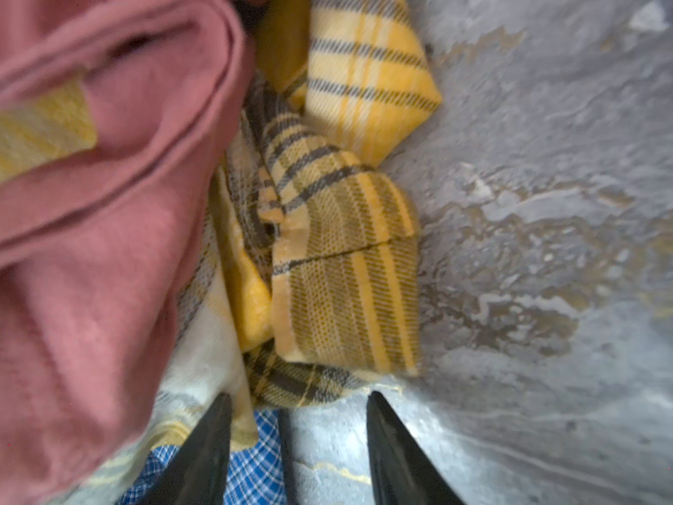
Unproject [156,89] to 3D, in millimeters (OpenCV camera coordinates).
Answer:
(-38, -33, 55)

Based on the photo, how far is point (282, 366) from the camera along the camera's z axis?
10.5 cm

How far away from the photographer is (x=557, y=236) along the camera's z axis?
0.280ft

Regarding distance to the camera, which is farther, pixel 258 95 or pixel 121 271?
pixel 258 95

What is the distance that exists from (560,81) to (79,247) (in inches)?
4.83

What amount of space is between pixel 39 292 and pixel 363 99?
94mm

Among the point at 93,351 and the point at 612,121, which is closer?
the point at 93,351

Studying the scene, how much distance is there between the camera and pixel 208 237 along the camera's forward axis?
8.4 centimetres

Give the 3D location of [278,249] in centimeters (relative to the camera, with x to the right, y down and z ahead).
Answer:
(-2.0, -0.1, 9.1)

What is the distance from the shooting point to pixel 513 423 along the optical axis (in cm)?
9.5

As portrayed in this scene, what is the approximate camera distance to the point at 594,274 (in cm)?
8.3

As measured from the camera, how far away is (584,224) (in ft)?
0.272

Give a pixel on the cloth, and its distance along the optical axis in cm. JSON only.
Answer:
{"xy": [259, 463], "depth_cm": 12.0}

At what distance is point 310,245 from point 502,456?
0.281 ft

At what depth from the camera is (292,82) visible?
0.093 metres

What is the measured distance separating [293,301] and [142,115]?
0.059 m

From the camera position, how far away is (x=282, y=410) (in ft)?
0.456

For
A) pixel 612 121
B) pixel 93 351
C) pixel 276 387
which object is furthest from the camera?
pixel 276 387
